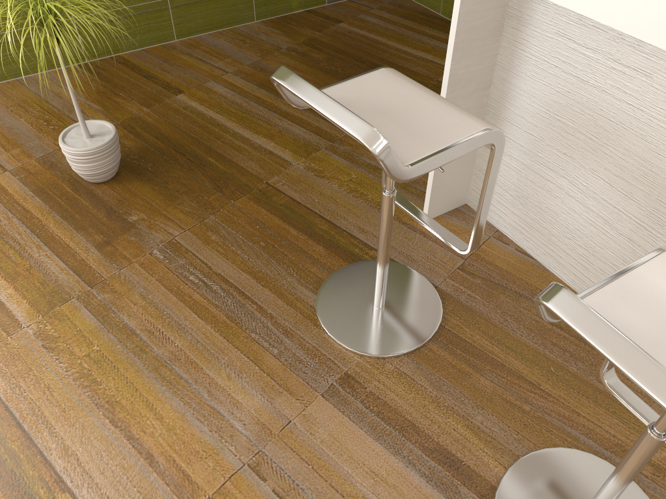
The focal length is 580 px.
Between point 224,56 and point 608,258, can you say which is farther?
point 224,56

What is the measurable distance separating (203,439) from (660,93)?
1.51 meters

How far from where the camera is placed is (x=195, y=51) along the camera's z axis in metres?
3.31

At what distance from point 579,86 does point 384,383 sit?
1.04m

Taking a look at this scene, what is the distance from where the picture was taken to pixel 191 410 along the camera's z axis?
1.65 metres

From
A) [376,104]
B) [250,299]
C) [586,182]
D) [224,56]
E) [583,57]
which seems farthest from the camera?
[224,56]

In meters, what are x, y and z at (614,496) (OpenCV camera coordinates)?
(0.60, 0.53, 1.24)

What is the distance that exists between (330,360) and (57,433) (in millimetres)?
791

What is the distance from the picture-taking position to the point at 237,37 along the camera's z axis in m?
3.44

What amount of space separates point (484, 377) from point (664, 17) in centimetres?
104

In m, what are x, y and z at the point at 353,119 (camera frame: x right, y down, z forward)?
(0.04, -0.27, 1.18)

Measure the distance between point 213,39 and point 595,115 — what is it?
2438mm

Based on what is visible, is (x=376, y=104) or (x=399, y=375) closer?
(x=376, y=104)

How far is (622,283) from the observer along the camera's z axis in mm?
1001

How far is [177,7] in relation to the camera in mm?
3287

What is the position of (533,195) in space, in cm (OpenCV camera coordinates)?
(69, -18, 199)

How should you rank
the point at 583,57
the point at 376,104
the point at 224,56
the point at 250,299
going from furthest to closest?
1. the point at 224,56
2. the point at 250,299
3. the point at 583,57
4. the point at 376,104

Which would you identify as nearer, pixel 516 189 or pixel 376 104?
pixel 376 104

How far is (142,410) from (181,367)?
170 millimetres

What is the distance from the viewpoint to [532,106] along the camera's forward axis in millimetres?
1844

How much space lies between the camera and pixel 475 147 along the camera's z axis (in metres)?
1.36

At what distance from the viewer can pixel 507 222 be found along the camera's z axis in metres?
2.15

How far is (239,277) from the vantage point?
202cm
